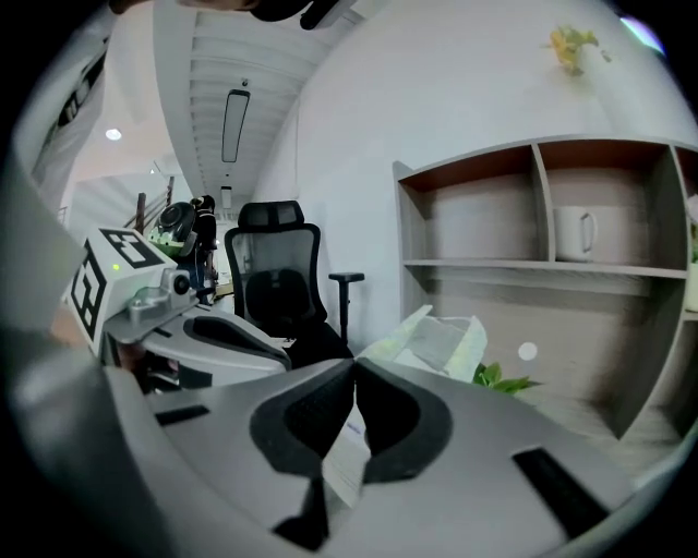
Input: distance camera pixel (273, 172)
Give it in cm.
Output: 176.5 centimetres
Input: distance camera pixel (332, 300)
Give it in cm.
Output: 94.6 centimetres
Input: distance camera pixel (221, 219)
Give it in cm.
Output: 390.7 centimetres
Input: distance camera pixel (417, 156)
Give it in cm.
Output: 44.5 centimetres
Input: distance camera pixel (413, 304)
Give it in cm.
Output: 43.8 centimetres
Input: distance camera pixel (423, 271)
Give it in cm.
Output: 46.5 centimetres
